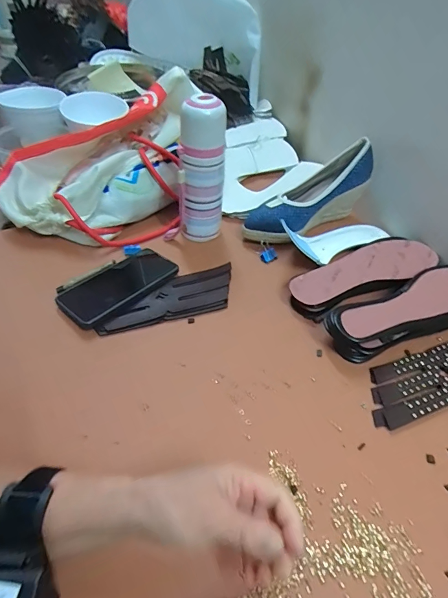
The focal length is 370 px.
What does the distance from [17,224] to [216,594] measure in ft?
1.80

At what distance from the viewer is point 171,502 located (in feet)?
0.85

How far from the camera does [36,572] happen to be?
249 mm

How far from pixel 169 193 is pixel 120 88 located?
447mm

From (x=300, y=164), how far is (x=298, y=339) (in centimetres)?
42.7

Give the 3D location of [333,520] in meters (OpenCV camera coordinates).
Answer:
(0.101, 0.206, 0.341)

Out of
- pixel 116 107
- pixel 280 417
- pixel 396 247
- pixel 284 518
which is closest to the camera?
pixel 284 518

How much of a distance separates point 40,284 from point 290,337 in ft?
1.17

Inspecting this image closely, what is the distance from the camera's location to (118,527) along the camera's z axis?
0.865ft

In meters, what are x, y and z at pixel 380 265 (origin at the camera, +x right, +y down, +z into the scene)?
(0.230, -0.049, 0.546)

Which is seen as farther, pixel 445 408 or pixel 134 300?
pixel 134 300

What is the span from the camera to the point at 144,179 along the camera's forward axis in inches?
23.39

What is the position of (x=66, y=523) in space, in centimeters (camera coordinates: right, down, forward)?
(-11.5, 16.5, 26.9)

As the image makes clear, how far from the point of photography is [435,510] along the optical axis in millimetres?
352

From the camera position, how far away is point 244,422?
403mm

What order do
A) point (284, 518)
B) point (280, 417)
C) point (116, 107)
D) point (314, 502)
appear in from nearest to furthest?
point (284, 518), point (314, 502), point (280, 417), point (116, 107)

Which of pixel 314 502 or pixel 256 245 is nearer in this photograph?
pixel 314 502

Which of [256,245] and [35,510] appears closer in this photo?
[35,510]

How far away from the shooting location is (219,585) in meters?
0.30

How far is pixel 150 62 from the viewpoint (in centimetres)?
94.4

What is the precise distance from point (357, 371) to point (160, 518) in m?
0.29

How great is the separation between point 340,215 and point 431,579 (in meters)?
0.51

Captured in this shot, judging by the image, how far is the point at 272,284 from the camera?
1.788 ft
